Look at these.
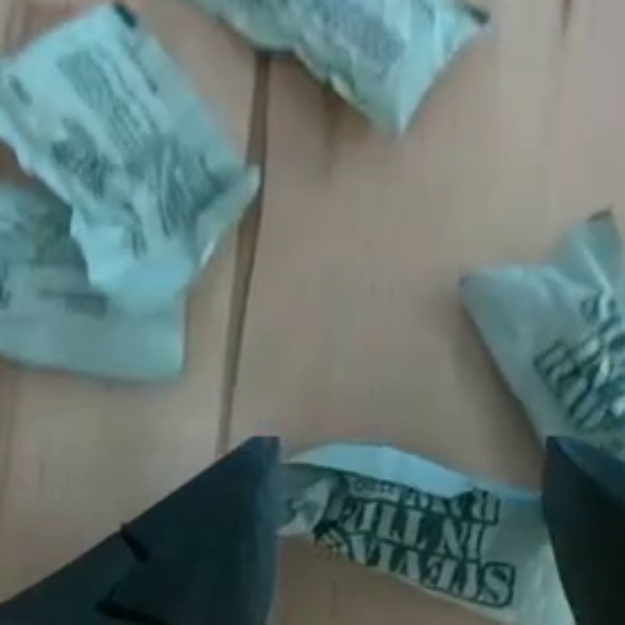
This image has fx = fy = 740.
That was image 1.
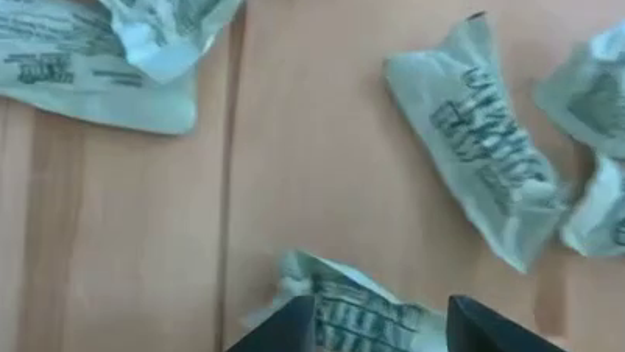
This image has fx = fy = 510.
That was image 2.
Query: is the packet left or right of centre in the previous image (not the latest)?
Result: left
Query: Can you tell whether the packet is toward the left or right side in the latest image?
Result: right
